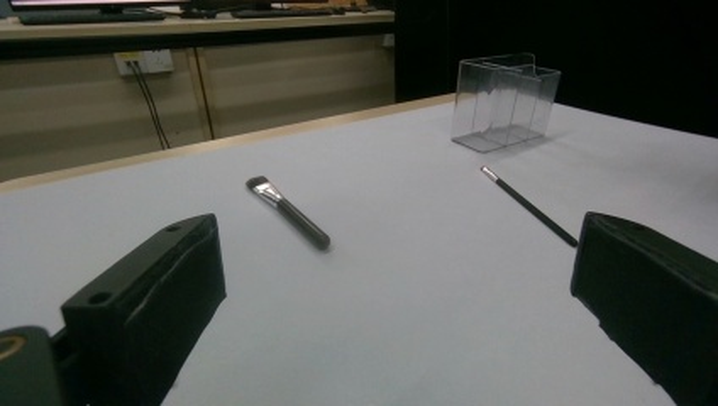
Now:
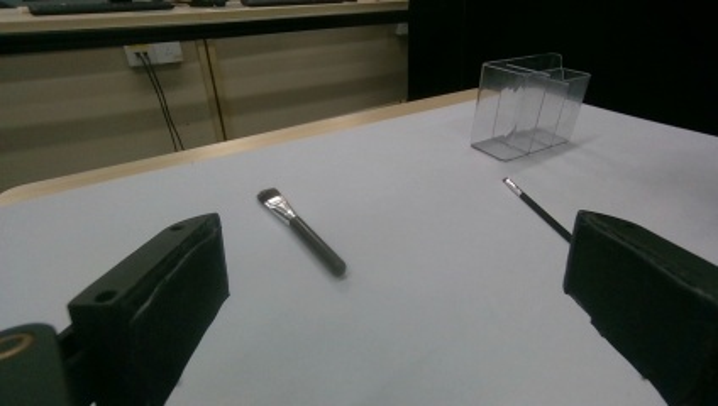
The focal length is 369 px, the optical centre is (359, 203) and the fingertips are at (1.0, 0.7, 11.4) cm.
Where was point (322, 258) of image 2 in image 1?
[307, 234]
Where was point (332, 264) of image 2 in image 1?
[317, 239]
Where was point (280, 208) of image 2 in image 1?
[268, 193]
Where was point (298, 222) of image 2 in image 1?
[286, 204]
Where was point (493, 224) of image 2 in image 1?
[472, 206]
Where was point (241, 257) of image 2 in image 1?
[230, 236]
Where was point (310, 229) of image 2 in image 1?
[297, 210]
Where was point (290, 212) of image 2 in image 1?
[278, 196]
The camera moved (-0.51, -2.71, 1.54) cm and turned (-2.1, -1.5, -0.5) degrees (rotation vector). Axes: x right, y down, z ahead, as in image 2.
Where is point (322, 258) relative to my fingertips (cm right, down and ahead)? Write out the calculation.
Same point in image 1: (307, 234)
Lens distortion: small
Corrected for the turn = (307, 234) rotated by (2.1, 1.5, 0.5) degrees = (317, 220)
Shift in y = 220 - 258 = -38 px
Pixels from centre = 220 - 203 = 17 px
Depth = (focal length · move down - pixels from centre · move ahead) / shift = (369 · (-2.71) - 17 · 1.54) / (-38) = (-999.99 - 26.18) / (-38) = -1026.17 / (-38) = 27.0 cm
Right of the camera = (x - centre x) · depth / focal length = (322 - 359) · 27.0 / 369 = -2.7 cm
Down from the camera = (y - centre y) · depth / focal length = (258 - 203) · 27.0 / 369 = 4.0 cm
Offset = (right, down, depth) - fingertips = (-2.7, 4.0, 27.0) - (1.0, 0.7, 11.4) = (-3.7, 3.3, 15.6) cm
Would closing now pinch that exact spot? no
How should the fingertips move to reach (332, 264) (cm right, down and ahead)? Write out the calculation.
Same point in image 1: (317, 239)
Lens distortion: small
Corrected for the turn = (317, 239) rotated by (2.1, 1.5, 0.5) degrees = (327, 225)
Shift in y = 225 - 264 = -39 px
Pixels from centre = 225 - 203 = 22 px
Depth = (focal length · move down - pixels from centre · move ahead) / shift = (369 · (-2.71) - 22 · 1.54) / (-39) = (-999.99 - 33.88) / (-39) = -1033.87 / (-39) = 26.5 cm
Right of the camera = (x - centre x) · depth / focal length = (332 - 359) · 26.5 / 369 = -1.9 cm
Down from the camera = (y - centre y) · depth / focal length = (264 - 203) · 26.5 / 369 = 4.4 cm
Offset = (right, down, depth) - fingertips = (-1.9, 4.4, 26.5) - (1.0, 0.7, 11.4) = (-2.9, 3.7, 15.1) cm
Would closing now pinch that exact spot? no
